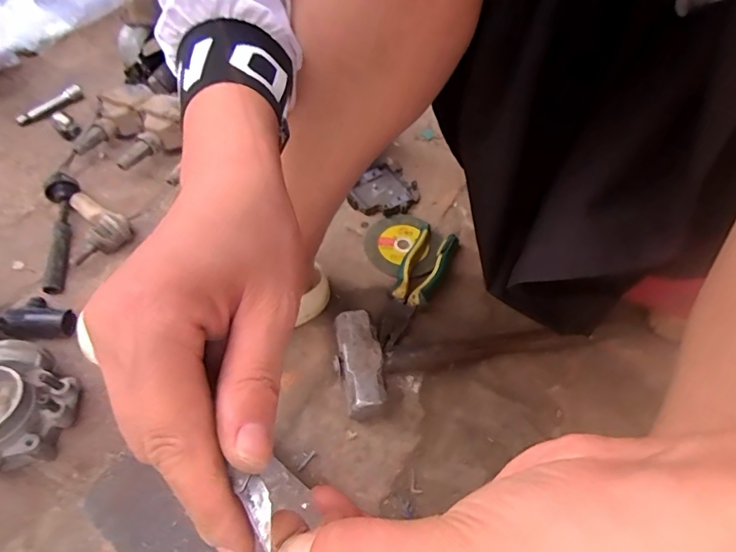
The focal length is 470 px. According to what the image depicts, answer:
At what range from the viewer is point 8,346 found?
444 millimetres

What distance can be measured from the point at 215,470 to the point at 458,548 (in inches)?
3.01

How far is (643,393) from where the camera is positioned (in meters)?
0.50

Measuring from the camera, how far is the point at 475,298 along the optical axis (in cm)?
59.3

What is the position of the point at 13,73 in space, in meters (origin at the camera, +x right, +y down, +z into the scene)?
(-0.620, -0.355, 0.839)

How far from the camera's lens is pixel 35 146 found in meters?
0.71

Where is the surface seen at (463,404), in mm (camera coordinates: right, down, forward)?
(103, 138, 499)

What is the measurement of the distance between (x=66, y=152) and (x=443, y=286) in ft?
1.89

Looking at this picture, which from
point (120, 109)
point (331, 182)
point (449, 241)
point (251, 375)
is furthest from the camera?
point (120, 109)

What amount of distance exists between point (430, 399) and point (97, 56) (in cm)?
86.9

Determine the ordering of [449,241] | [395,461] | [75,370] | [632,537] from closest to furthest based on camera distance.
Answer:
1. [632,537]
2. [395,461]
3. [75,370]
4. [449,241]

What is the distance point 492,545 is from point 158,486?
33.3cm

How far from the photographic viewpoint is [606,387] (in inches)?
19.96

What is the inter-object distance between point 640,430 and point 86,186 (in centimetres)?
73.9

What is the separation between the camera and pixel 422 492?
439mm

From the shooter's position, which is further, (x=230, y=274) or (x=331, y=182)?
(x=331, y=182)

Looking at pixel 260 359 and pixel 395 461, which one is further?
pixel 395 461

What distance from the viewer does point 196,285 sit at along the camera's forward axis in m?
0.16

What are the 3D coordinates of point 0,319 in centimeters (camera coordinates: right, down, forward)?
(-37.0, 4.4, 48.3)

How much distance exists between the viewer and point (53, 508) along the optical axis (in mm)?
413

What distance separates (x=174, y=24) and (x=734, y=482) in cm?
32.3

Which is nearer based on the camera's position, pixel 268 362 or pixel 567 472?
pixel 567 472

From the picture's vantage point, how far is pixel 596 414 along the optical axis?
0.48 meters
